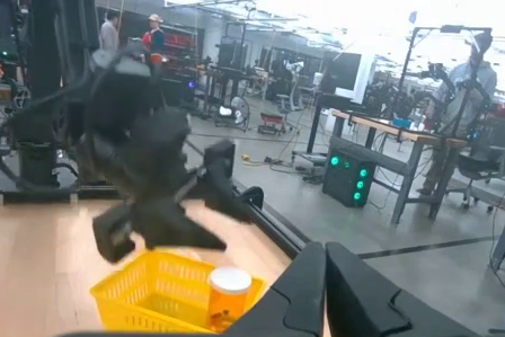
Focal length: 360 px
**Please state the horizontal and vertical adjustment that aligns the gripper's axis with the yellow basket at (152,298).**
left: 6.7 inches, down: 8.2 inches

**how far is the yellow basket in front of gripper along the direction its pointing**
10.8 inches

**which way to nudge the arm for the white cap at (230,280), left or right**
left

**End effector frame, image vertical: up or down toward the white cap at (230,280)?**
down

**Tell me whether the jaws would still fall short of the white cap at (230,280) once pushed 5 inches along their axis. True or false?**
true

